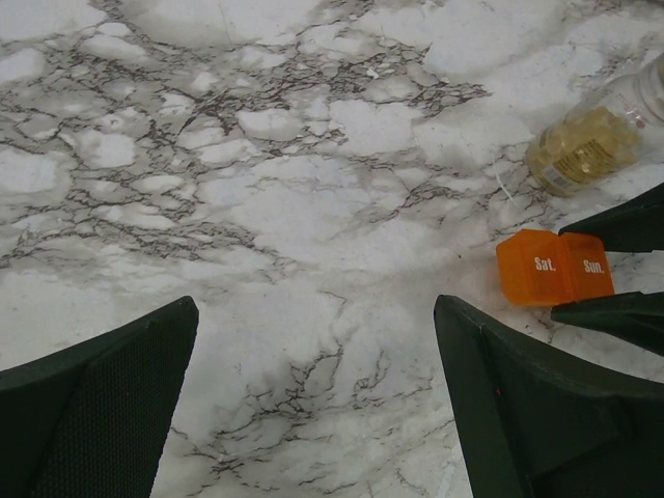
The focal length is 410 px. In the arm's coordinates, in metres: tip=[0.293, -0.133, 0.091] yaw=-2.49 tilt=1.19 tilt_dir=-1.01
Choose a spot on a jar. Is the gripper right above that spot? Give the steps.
Jar: at (614, 130)
Spot straight below the gripper: (291, 330)
Error right in the picture ≈ 0.171 m
Error up in the picture ≈ 0.106 m
Picture right, in the arm's axes = (cos(yaw), sin(yaw)) = (cos(-2.49), sin(-2.49)) = (-0.795, -0.606)
Picture up, in the arm's axes = (-sin(yaw), cos(yaw)) = (0.606, -0.795)
Move = error right × picture right + error up × picture up = 0.171 × (-0.795, -0.606) + 0.106 × (0.606, -0.795) = (-0.072, -0.188) m
Target = tip + move = (0.293, -0.133) + (-0.072, -0.188) = (0.221, -0.321) m
Length of the move = √((-0.072)² + (-0.188)²) = 0.201 m
Lined up (within 0.02 m)? 0.201 ≥ 0.02, so no
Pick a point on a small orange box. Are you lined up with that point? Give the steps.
Small orange box: at (547, 269)
Spot straight below the gripper: (291, 330)
Error right in the picture ≈ 0.126 m
Error up in the picture ≈ 0.027 m
Picture right, in the arm's axes = (cos(yaw), sin(yaw)) = (cos(-2.49), sin(-2.49)) = (-0.795, -0.606)
Picture up, in the arm's axes = (-sin(yaw), cos(yaw)) = (0.606, -0.795)
Move = error right × picture right + error up × picture up = 0.126 × (-0.795, -0.606) + 0.027 × (0.606, -0.795) = (-0.084, -0.098) m
Target = tip + move = (0.293, -0.133) + (-0.084, -0.098) = (0.209, -0.231) m
Length of the move = √((-0.084)² + (-0.098)²) = 0.129 m
Lined up (within 0.02 m)? 0.129 ≥ 0.02, so no
